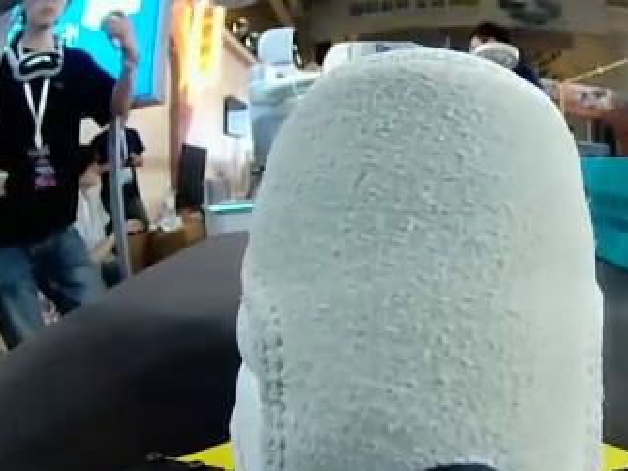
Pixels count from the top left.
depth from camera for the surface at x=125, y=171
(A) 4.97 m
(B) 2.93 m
(B) 2.93 m
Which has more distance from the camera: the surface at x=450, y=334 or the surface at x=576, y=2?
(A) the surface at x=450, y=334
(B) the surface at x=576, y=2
(B) the surface at x=576, y=2
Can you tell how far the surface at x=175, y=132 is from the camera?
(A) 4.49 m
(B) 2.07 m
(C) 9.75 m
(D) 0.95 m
(A) 4.49 m
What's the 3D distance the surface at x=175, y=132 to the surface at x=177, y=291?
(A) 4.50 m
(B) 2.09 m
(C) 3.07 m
(A) 4.50 m
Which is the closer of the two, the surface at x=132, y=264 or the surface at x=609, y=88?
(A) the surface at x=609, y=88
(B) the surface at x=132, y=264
(B) the surface at x=132, y=264
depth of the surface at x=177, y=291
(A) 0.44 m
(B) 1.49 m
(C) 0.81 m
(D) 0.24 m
(A) 0.44 m
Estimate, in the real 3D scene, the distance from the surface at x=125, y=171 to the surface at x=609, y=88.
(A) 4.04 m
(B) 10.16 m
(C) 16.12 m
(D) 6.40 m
(D) 6.40 m
